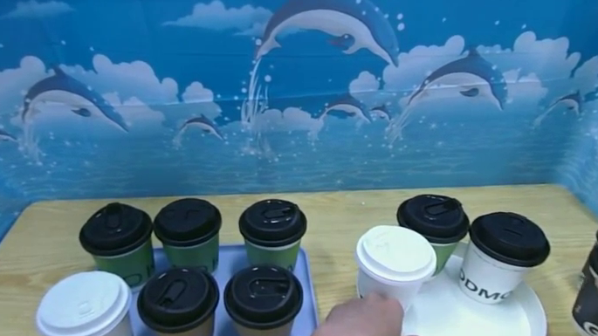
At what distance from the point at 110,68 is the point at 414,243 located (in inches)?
18.56

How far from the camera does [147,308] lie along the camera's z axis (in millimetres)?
435

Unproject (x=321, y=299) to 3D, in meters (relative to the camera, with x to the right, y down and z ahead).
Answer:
(0.030, 0.198, 0.566)

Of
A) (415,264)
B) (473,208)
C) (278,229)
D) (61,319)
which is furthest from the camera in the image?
(473,208)

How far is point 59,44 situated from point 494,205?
748 mm

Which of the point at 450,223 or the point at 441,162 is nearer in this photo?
the point at 450,223

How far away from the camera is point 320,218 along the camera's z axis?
71.3 cm

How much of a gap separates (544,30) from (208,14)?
46.5 centimetres

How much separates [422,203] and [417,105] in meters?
0.193

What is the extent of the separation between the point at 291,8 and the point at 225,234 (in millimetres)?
392

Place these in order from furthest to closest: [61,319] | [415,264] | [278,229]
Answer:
[278,229] > [415,264] > [61,319]

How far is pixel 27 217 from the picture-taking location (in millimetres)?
690

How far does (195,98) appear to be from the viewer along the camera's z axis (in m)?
0.602

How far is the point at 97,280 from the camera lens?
43.4 cm

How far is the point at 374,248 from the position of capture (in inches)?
18.97

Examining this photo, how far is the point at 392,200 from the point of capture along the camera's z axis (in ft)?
2.543

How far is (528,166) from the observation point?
78.1 centimetres

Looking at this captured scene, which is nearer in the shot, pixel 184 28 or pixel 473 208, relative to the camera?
pixel 184 28

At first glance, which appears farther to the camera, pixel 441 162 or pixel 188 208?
pixel 441 162

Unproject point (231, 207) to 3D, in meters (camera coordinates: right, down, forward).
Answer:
(-0.121, 0.078, 0.731)

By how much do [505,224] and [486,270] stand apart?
67mm

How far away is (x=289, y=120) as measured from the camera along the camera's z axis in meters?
0.651

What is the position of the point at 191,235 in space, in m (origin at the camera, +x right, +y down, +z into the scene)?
(-0.137, 0.095, 0.521)
